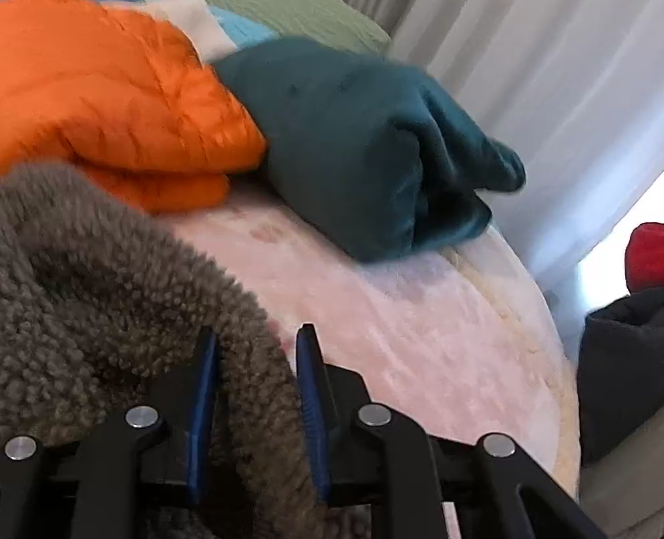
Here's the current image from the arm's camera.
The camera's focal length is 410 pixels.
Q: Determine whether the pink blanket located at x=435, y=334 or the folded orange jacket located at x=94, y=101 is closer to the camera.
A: The folded orange jacket.
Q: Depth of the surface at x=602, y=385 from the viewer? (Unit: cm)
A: 44.7 cm.
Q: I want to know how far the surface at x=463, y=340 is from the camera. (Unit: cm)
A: 35.3 cm.
